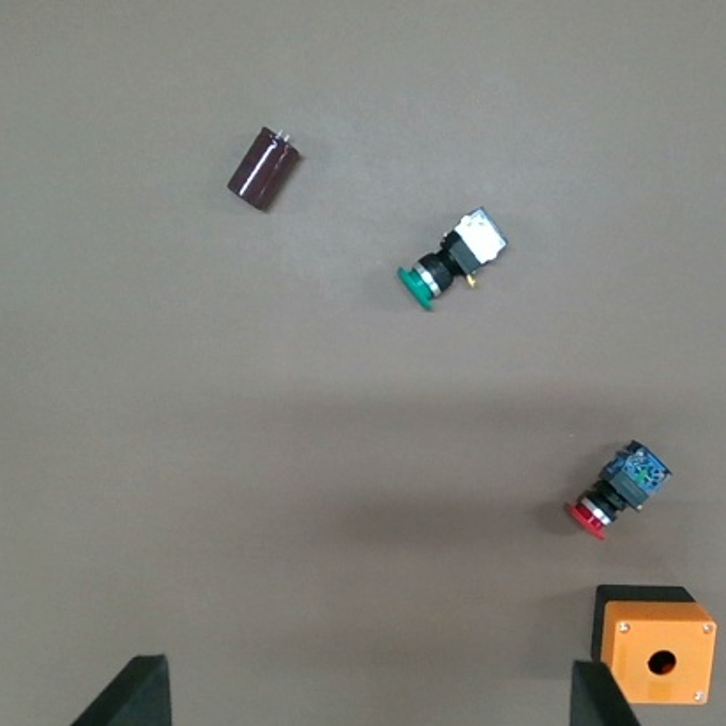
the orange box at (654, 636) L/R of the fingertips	Right.
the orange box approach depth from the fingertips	34.4 cm.
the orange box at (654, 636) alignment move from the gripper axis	Right 19.3 cm and down 14.3 cm.
